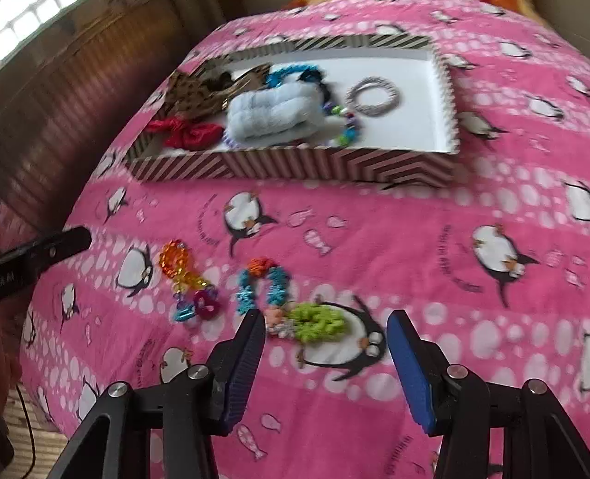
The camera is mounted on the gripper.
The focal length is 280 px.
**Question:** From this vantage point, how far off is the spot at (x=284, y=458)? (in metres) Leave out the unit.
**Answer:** 0.130

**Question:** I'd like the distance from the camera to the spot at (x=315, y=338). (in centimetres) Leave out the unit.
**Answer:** 16.1

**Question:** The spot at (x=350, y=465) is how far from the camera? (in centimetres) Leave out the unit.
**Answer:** 11.9

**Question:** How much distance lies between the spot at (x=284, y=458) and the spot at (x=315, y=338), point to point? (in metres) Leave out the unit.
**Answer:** 0.077

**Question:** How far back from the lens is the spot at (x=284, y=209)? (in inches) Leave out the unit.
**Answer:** 8.6

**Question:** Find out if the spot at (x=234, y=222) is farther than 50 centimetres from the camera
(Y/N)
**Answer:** N

